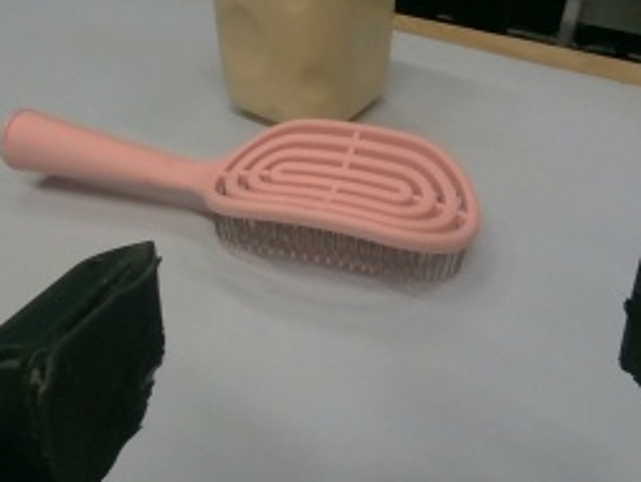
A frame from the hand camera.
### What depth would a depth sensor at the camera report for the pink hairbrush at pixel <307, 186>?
about 9.1 in

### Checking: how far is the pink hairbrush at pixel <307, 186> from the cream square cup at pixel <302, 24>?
about 3.7 in

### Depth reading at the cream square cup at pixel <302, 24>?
about 10.8 in

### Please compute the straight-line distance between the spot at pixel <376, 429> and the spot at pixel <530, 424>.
about 2.0 in

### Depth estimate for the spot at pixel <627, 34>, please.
about 58.4 in

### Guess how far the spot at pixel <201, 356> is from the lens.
about 8.0 in

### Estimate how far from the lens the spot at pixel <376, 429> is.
about 7.1 in

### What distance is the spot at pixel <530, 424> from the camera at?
about 7.1 in

